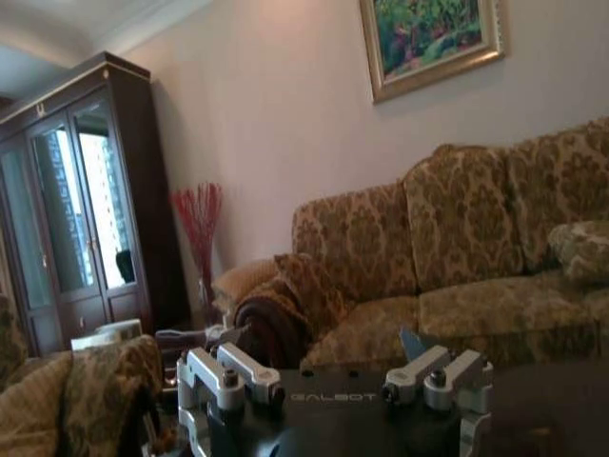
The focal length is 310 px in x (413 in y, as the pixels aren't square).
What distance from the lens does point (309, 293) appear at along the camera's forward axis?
153.8 cm

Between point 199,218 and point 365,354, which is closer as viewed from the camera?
point 365,354

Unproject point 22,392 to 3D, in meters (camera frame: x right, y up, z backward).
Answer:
(-0.989, -0.415, -1.069)

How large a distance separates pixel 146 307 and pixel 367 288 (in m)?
1.657

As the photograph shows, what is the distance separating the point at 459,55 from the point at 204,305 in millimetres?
2234

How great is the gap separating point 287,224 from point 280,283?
32.48 inches

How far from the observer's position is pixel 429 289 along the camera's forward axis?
174.1 centimetres

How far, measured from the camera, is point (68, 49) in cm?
281.1

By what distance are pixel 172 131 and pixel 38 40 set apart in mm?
1225

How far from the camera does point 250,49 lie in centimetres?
238.4

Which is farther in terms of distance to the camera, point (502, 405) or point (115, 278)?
point (115, 278)

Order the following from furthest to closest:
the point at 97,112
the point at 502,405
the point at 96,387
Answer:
the point at 97,112 > the point at 96,387 > the point at 502,405

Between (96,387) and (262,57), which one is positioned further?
(262,57)

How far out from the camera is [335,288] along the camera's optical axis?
1740 mm

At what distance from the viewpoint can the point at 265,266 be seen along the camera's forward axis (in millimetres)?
2099

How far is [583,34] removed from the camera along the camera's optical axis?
1754 mm

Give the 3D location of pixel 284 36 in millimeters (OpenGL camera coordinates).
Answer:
(-175, 1093, -2294)

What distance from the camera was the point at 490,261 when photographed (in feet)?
5.362

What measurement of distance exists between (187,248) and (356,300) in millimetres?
1596

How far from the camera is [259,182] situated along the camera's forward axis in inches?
96.54

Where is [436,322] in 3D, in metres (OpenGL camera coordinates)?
(0.528, -0.274, -1.268)

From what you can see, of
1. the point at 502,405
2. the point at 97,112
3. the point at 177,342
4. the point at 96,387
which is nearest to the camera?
the point at 502,405

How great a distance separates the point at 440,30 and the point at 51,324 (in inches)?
138.67
